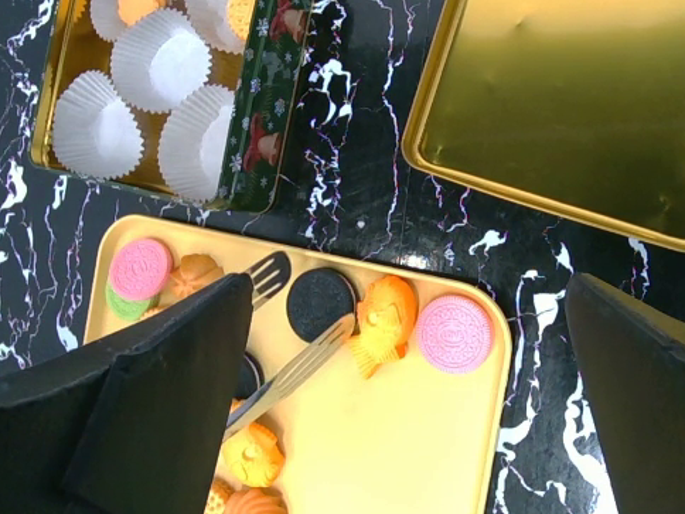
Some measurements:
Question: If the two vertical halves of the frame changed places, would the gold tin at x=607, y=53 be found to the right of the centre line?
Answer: no

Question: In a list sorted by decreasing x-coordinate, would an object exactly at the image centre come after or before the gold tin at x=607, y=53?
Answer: after

